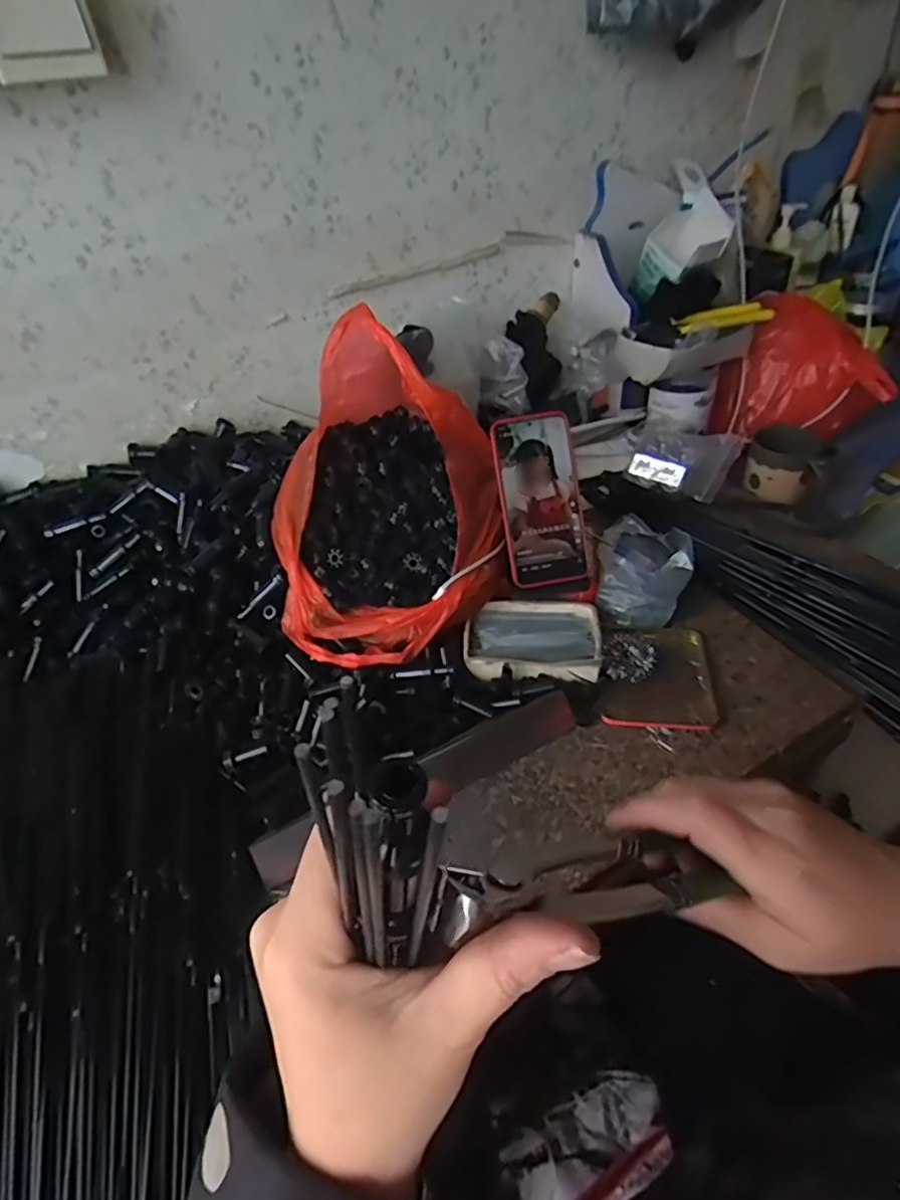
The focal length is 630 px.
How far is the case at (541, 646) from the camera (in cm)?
60.6
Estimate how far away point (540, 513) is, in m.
0.600
